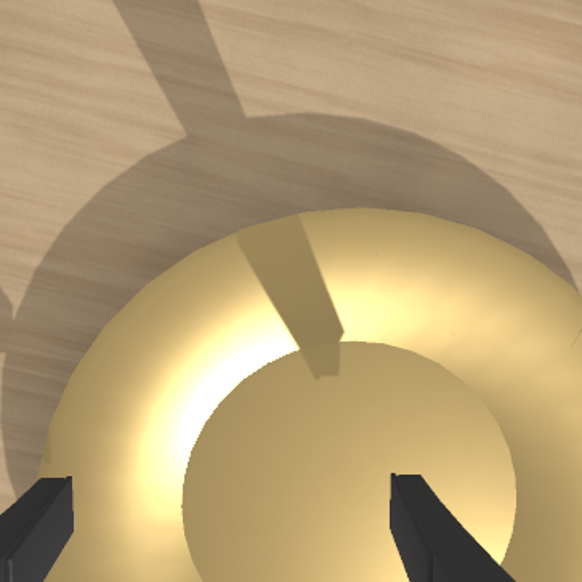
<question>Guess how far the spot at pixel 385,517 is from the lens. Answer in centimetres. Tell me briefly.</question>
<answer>17.3 centimeters, roughly.</answer>
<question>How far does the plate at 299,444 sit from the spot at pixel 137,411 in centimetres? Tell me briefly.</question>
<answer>4.8 centimeters or so.</answer>
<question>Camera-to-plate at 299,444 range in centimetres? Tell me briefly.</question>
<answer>It's 16.9 centimeters away.</answer>
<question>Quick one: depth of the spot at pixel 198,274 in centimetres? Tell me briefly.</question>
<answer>Close to 14.9 centimeters.</answer>
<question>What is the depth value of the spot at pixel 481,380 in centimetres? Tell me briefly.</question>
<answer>Approximately 16.6 centimeters.</answer>
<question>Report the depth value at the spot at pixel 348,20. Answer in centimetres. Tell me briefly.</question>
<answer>It's 15.5 centimeters away.</answer>
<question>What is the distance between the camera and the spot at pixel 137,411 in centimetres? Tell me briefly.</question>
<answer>Maybe 15.8 centimeters.</answer>
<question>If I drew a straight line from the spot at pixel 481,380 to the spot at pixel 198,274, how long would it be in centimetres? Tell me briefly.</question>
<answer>They're about 8.8 centimeters apart.</answer>
